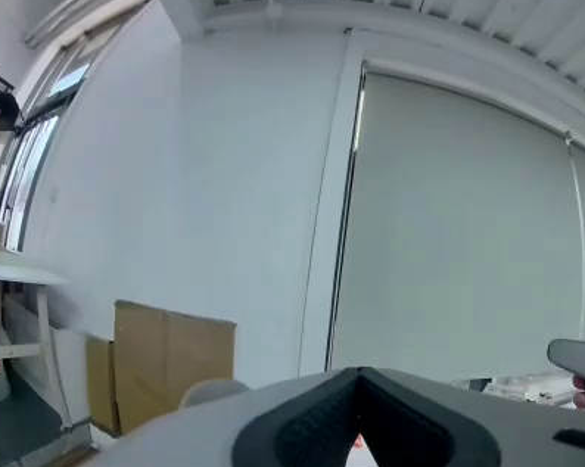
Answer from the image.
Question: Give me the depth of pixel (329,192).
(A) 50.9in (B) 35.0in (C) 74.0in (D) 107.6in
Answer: B

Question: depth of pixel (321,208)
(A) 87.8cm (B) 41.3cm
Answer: A

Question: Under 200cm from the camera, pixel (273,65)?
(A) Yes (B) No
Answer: A

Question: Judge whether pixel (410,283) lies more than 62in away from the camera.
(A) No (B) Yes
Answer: A

